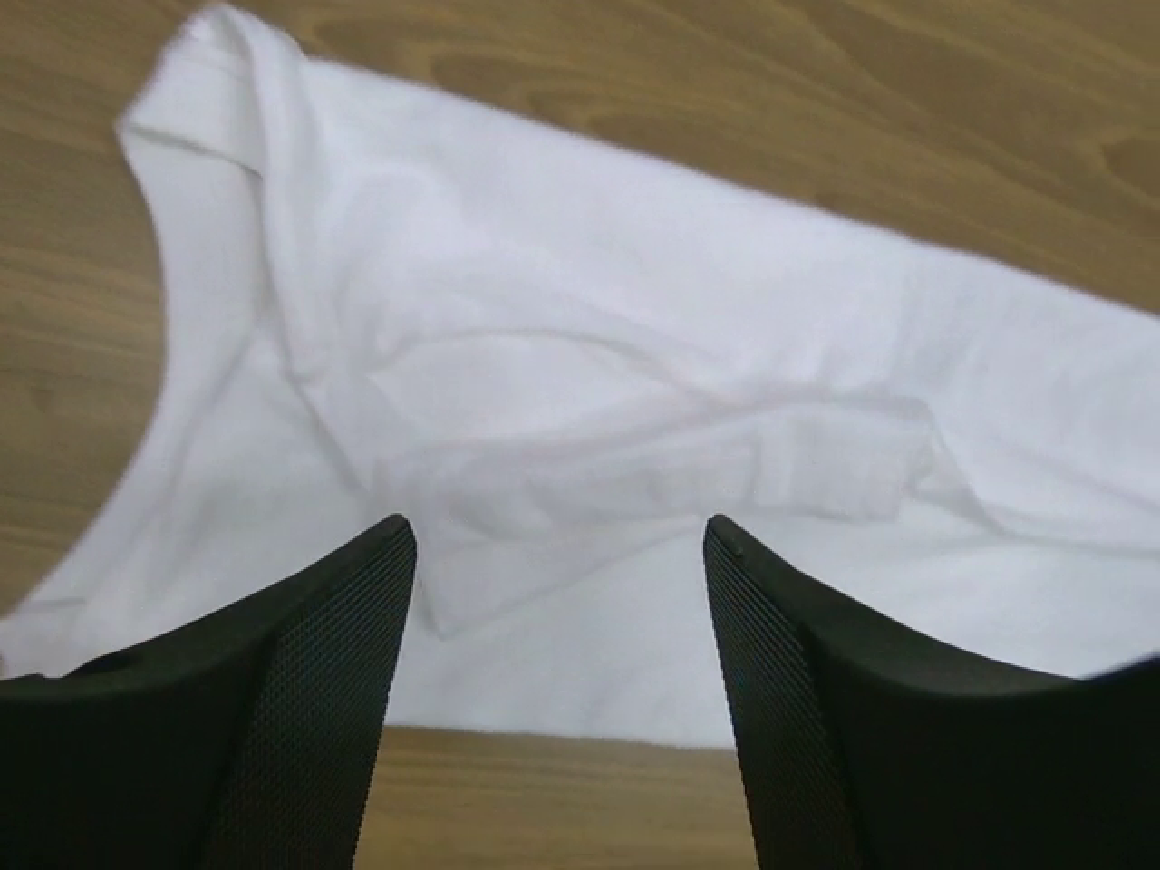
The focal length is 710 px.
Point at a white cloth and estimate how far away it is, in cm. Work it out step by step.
Pixel: (553, 345)
Edges: (556, 734), (691, 173)
Size in the image = sqrt((691 - 556)**2 + (734 - 173)**2) = 577 px
True size ~ 20.1 cm
Distance = focal length * true size / size in the image = 710 * 20.1 / 577 = 24.7 cm
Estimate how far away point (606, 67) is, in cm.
25.1
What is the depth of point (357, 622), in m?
0.12
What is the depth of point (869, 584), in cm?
28.3
